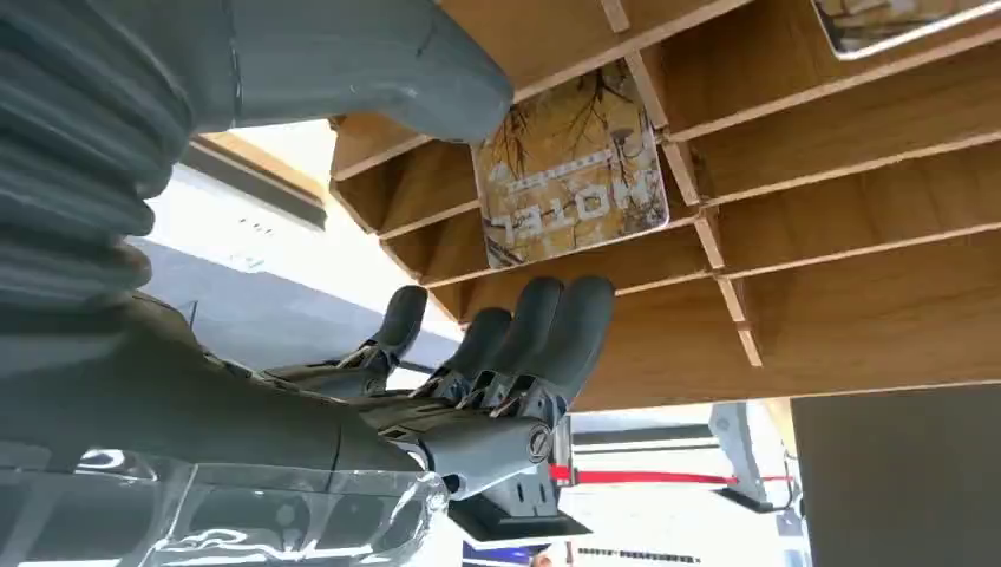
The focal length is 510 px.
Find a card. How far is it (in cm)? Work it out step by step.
Pixel: (573, 165)
Edges: (479, 190), (657, 139)
Span in pixels = sqrt((657 - 479)^2 + (190 - 139)^2) = 185 px
Physical span: about 5.1 cm
Depth = focal length * physical span / span in pixels = 510 * 5.1 / 185 = 14.1 cm
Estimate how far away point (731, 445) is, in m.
3.19
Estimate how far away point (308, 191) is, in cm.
31.8
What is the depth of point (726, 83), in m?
0.12
